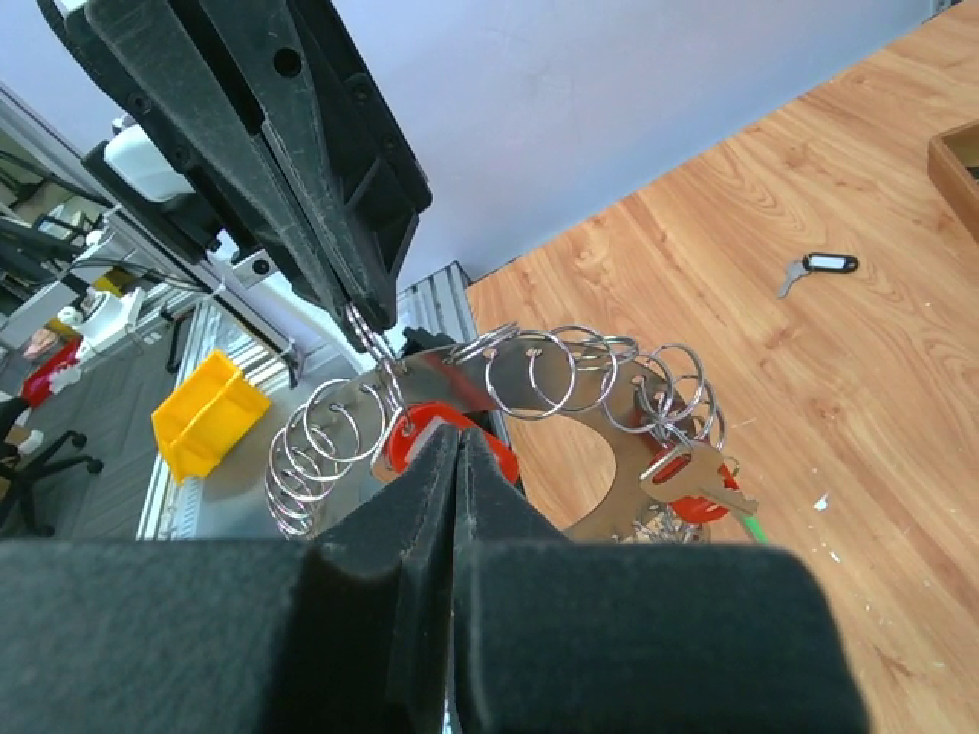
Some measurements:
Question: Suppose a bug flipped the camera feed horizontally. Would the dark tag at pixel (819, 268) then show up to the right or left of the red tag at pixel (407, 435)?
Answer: Left

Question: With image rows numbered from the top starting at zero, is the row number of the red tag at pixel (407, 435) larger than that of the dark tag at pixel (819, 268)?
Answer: Yes

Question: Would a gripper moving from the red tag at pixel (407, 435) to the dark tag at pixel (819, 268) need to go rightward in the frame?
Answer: Yes

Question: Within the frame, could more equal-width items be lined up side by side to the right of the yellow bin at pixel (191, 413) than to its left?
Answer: Yes

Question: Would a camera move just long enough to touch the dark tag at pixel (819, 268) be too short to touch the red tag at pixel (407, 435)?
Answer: No

